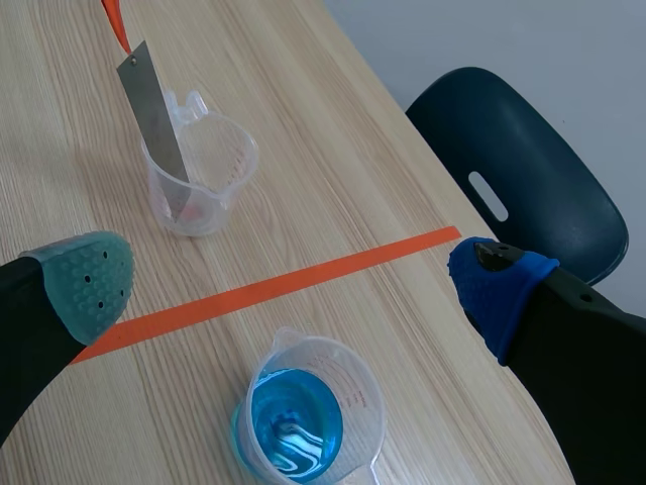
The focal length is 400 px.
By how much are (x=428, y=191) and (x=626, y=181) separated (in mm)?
730

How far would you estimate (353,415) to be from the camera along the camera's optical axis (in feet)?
0.953

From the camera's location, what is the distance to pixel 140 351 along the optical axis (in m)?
0.305

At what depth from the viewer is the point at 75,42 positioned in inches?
17.54

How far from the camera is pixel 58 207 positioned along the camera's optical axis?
33.8 cm

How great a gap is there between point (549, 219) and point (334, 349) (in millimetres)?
513

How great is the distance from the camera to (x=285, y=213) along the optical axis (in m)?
0.435

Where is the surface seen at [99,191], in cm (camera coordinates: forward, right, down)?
(36.2, -21.3, -4.5)

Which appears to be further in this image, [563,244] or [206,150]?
[563,244]

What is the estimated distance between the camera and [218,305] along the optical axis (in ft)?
1.145

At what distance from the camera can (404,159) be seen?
22.66 inches

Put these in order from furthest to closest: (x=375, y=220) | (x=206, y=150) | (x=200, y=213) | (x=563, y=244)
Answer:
(x=563, y=244) > (x=375, y=220) > (x=206, y=150) > (x=200, y=213)

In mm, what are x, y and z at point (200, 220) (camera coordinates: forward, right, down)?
(341, -111, -17)

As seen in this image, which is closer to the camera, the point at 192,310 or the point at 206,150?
the point at 192,310

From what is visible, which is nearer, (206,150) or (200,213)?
(200,213)

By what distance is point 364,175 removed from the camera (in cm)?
52.1

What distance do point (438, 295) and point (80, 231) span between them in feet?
1.210

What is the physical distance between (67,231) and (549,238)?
2.122 ft

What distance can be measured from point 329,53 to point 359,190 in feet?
0.956

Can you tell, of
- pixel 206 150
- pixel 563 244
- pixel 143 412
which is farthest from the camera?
pixel 563 244

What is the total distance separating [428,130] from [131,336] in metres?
0.628

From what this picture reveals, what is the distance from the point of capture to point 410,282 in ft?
1.484

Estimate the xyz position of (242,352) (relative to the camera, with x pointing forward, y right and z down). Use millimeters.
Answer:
(336, -74, 95)
